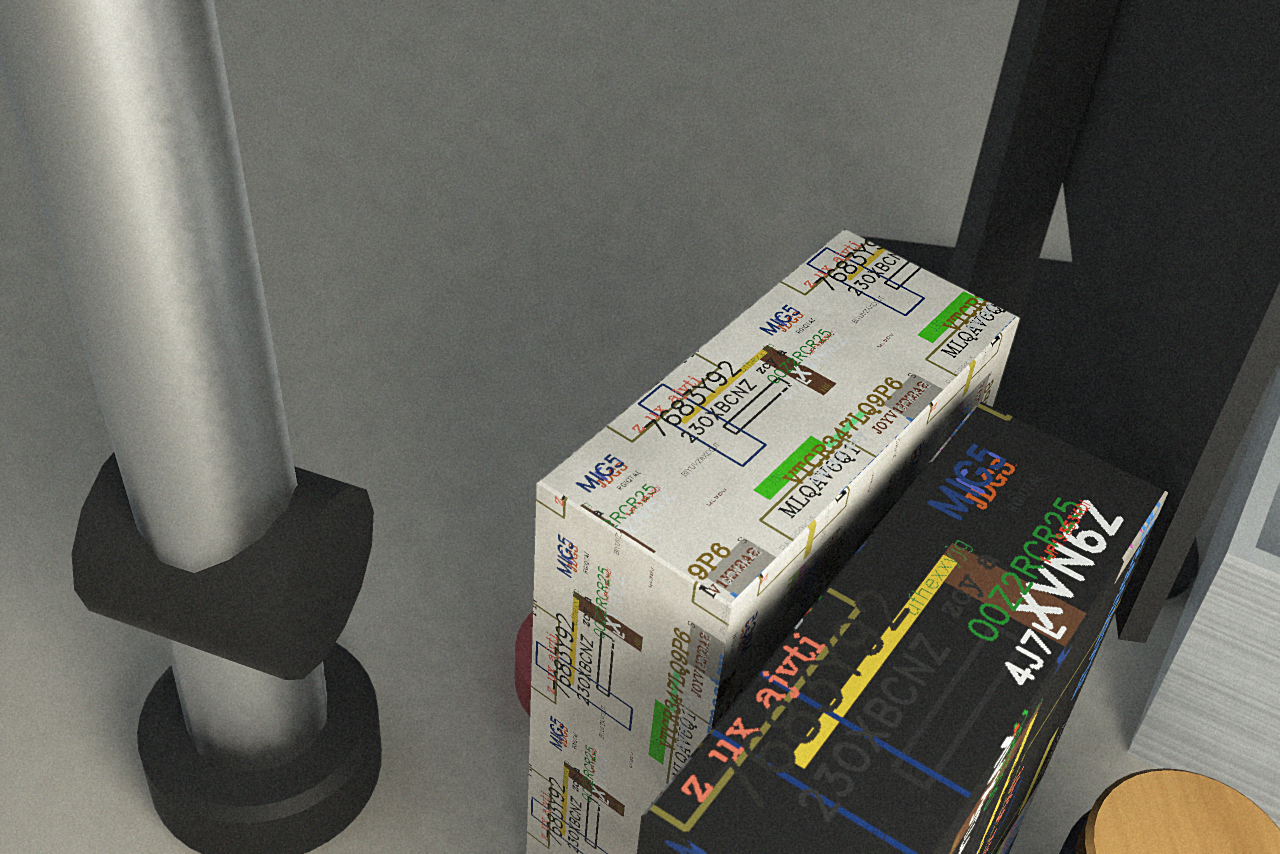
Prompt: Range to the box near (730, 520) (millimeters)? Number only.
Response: 407

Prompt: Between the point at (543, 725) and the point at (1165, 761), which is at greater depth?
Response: point at (1165, 761)

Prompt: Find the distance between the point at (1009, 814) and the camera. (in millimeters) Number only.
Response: 478

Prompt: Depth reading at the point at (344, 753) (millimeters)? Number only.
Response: 554

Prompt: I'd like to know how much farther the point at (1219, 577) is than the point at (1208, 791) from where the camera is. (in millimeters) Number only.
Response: 81

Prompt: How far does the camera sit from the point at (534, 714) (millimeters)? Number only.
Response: 484

